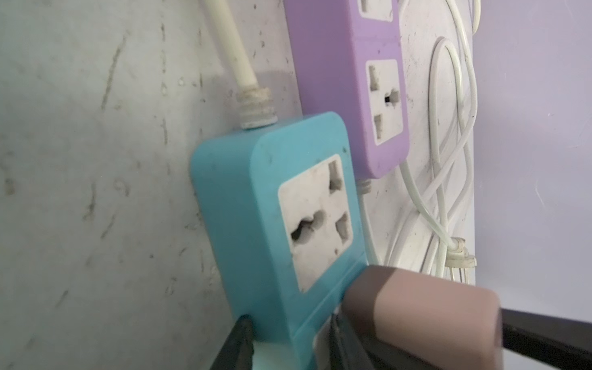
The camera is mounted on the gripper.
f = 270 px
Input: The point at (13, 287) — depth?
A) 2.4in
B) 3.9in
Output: A) 2.4in
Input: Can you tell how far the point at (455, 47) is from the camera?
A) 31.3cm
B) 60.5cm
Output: A) 31.3cm
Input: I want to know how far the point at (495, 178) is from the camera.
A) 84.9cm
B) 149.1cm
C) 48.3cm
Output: C) 48.3cm
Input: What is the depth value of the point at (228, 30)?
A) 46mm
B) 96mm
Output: B) 96mm
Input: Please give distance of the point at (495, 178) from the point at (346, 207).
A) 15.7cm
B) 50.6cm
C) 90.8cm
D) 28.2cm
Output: B) 50.6cm
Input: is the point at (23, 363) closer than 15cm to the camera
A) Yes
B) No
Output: A) Yes
